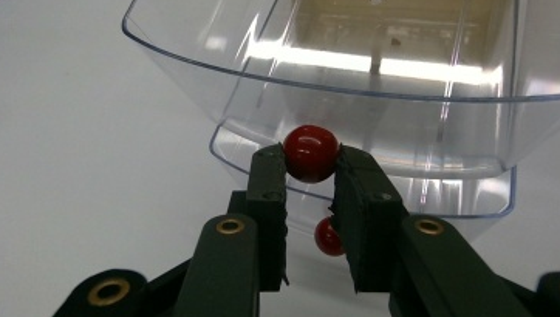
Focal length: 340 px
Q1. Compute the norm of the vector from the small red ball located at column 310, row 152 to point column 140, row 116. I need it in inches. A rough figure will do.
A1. 8

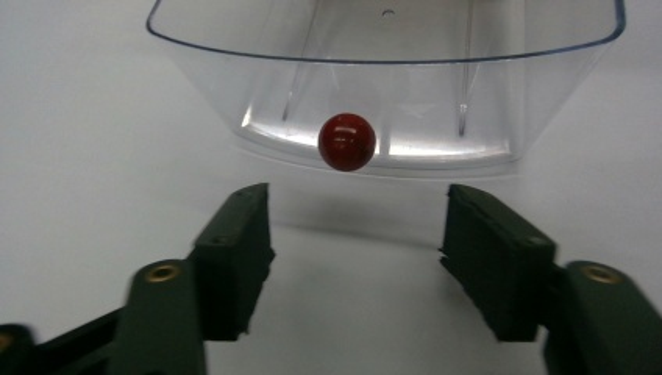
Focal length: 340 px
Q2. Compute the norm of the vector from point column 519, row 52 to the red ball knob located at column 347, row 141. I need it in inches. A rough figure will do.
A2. 4

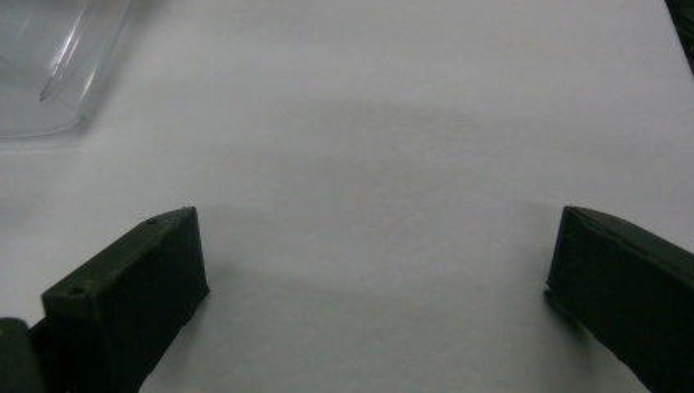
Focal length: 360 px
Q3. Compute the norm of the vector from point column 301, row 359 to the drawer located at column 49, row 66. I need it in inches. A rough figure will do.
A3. 6

